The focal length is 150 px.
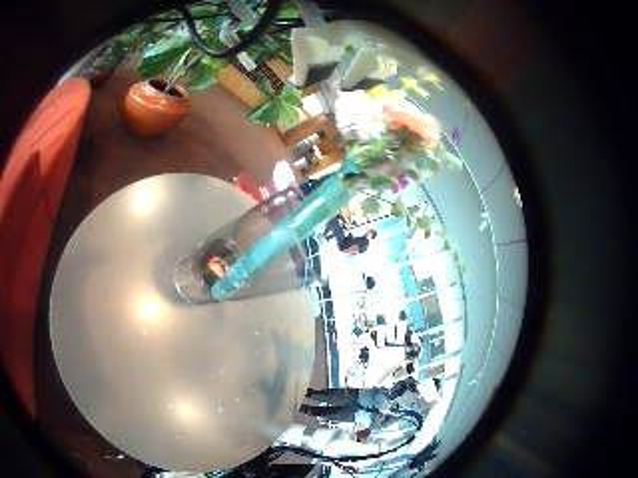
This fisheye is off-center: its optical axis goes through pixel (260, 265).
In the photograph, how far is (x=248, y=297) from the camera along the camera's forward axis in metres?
0.198

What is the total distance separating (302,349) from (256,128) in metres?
5.181

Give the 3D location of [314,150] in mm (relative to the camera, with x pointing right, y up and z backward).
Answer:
(2126, 4554, -4781)

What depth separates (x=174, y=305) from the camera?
246 mm

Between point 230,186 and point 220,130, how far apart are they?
8.257ft

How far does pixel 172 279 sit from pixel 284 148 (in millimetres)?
6879

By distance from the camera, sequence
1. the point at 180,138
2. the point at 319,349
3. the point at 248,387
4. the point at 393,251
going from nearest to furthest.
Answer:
the point at 248,387, the point at 180,138, the point at 319,349, the point at 393,251

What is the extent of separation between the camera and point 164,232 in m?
0.264

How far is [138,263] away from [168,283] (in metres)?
0.065

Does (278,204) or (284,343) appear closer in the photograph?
(278,204)

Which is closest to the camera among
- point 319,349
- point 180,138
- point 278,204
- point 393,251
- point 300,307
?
point 278,204

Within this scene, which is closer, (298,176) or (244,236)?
(244,236)

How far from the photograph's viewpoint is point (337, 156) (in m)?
4.525

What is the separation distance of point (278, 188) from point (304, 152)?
213.90 inches

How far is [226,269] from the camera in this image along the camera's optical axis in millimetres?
168

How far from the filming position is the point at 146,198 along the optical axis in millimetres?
241

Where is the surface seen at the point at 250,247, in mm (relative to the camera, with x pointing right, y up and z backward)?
(-10, 16, -140)

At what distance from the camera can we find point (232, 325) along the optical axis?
1.102 ft

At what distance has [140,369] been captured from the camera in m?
0.162

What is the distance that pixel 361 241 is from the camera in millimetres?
2436

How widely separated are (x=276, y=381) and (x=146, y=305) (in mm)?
426

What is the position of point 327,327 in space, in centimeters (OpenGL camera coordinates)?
(144.2, -134.3, -287.1)

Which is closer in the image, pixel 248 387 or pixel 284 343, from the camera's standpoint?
pixel 248 387
